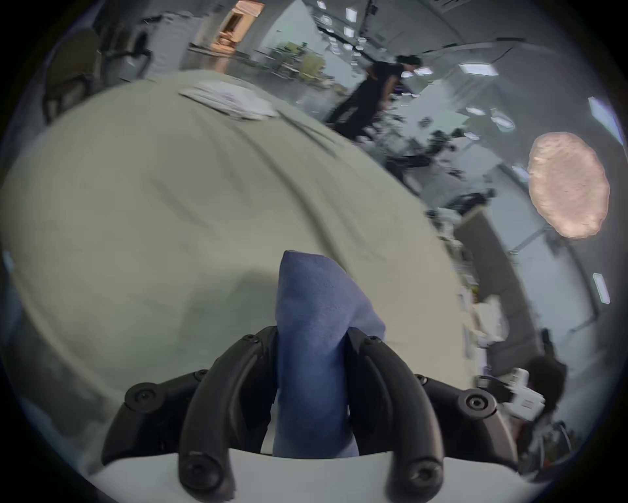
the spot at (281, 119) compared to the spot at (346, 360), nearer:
the spot at (346, 360)
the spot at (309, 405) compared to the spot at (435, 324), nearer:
the spot at (309, 405)
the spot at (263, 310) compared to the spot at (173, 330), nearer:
the spot at (173, 330)
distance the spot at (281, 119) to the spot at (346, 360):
71.1 centimetres
